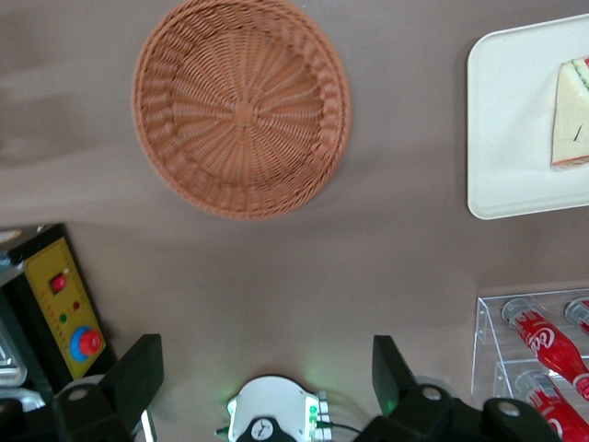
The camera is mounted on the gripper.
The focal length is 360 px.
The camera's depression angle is 68 degrees.
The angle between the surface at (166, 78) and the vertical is 34 degrees.
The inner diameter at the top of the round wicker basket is 10.8 inches.
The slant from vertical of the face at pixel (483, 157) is 90 degrees.
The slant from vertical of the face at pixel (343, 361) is 90 degrees.
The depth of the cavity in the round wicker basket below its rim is 1.8 inches.
